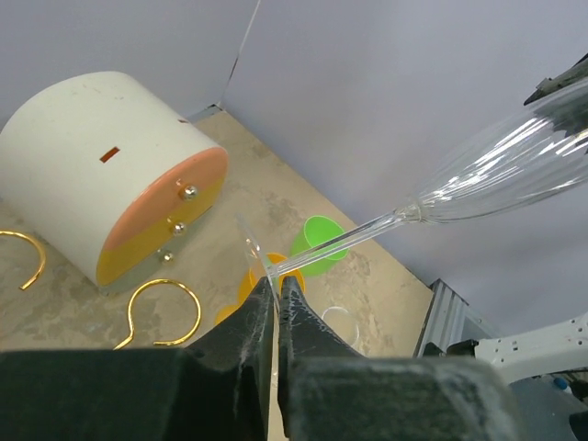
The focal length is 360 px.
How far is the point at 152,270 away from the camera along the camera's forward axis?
53.2 cm

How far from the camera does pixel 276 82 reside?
0.851 metres

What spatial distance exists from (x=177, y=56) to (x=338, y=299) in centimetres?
57.3

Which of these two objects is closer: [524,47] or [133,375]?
[133,375]

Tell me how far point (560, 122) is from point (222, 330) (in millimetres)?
220

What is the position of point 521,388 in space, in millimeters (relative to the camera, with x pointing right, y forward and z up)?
(495, 785, -366)

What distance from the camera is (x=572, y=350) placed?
1.620 ft

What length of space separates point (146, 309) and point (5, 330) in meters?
0.168

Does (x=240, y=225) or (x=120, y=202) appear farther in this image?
(x=240, y=225)

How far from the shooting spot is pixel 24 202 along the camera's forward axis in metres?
0.407

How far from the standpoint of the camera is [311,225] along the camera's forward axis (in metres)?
0.600

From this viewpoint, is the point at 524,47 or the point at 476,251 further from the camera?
the point at 476,251

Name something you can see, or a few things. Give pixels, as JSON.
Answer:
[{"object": "wine glass", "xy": [496, 175]}]

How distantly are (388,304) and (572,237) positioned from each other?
1.278 feet

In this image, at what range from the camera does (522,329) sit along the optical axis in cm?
86.0

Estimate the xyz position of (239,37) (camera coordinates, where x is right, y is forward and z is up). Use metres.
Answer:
(-0.135, 0.811, 0.426)

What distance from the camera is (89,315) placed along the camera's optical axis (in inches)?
19.65

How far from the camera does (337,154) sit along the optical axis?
86.6cm
